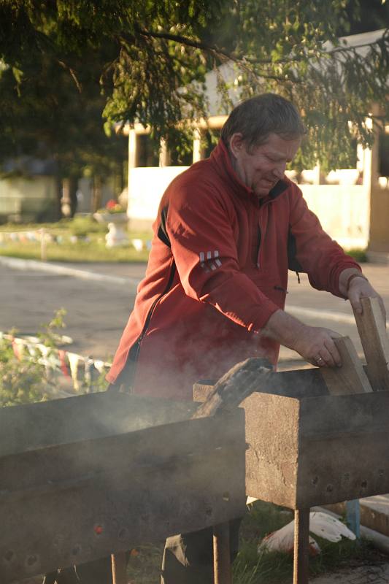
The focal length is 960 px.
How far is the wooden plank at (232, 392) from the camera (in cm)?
258.4
